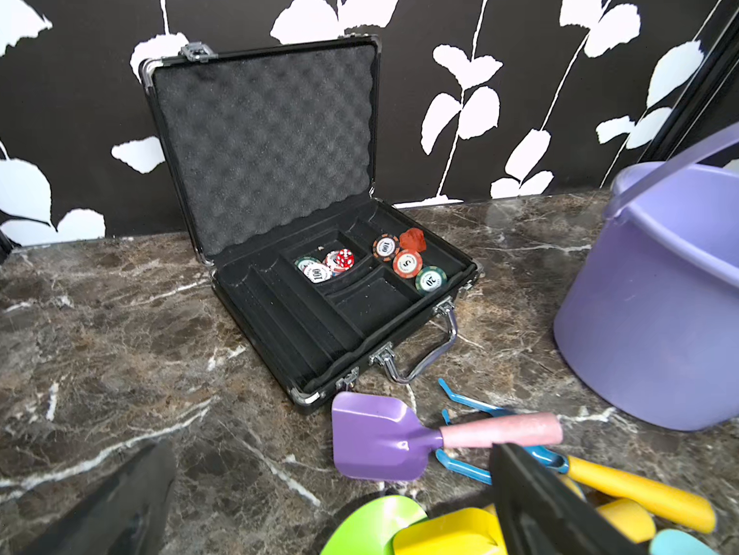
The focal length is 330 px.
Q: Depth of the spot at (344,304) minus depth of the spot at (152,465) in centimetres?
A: 32.6 cm
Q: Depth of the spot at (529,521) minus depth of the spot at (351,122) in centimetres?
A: -37.6 cm
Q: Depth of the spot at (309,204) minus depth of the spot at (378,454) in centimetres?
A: 17.6 cm
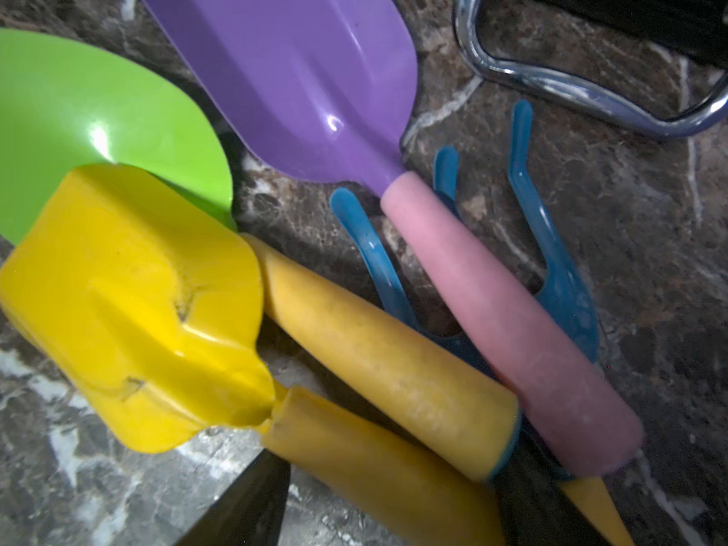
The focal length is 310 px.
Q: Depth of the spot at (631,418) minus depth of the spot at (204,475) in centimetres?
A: -3.5 cm
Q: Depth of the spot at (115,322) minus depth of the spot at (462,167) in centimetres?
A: -3.0 cm
